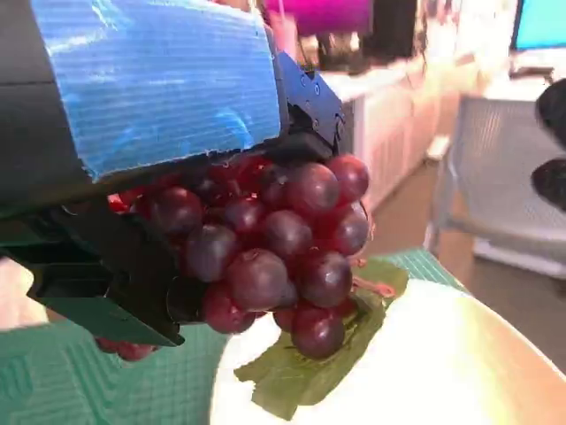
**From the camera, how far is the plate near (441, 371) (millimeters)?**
292 mm

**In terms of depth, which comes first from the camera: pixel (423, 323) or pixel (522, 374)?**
Pixel (522, 374)

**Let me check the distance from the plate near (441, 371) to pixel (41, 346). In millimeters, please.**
388 mm

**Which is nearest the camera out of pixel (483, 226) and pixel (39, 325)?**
Pixel (39, 325)

